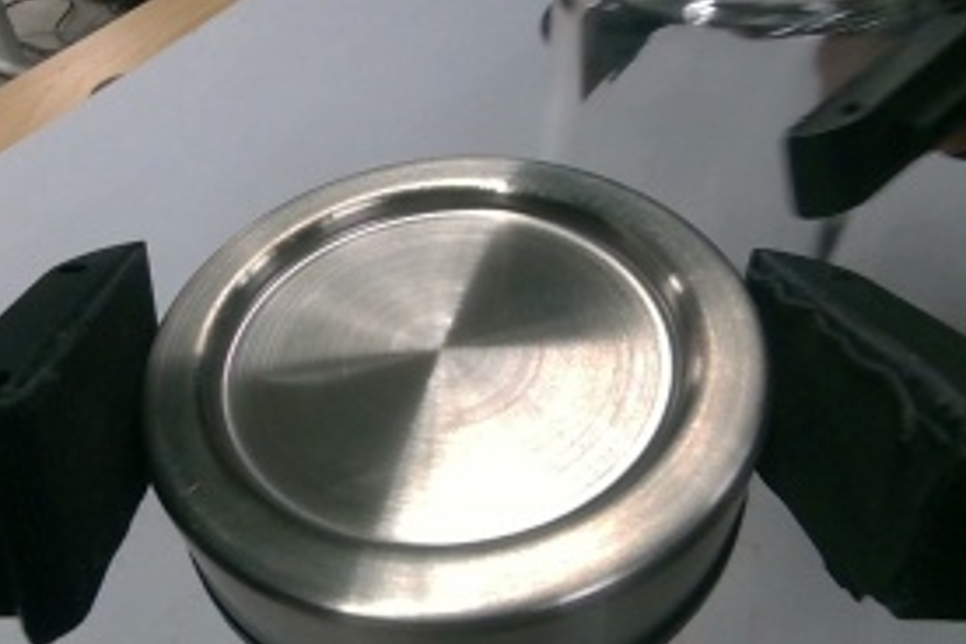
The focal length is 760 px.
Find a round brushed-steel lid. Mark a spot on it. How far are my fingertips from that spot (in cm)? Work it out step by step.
Where the fingertips would meet: pixel (432, 331), depth ≈ 10.8 cm
Round brushed-steel lid: pixel (456, 372), depth ≈ 9.2 cm
Ahead = object depth - fingertip depth = 9.2 - 10.8 = -1.6 cm
Right of the fingertips ≈ 0.2 cm
Down from the fingertips ≈ 0.6 cm
Total distance = √(ahead² + right² + down²) = √((-1.6)² + 0.2² + 0.6²) = 1.7 cm
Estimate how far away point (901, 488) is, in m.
0.073
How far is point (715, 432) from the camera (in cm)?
8.0
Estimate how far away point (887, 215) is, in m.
0.345
